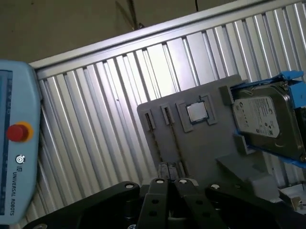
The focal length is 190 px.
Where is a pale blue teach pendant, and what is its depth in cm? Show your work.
Pixel: (15, 157)
Edges: (20, 62), (20, 219)
Apparent span = 219 - 62 = 157 px
True span ≈ 28.5 cm
Depth = focal length * true span / apparent span = 190 * 28.5 / 157 = 34.5 cm
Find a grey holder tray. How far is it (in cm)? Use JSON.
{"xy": [200, 148], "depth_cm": 36.1}
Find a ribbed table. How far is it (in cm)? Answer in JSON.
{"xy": [95, 119], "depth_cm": 36.4}
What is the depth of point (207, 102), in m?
0.349
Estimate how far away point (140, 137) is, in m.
0.367
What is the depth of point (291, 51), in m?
0.361
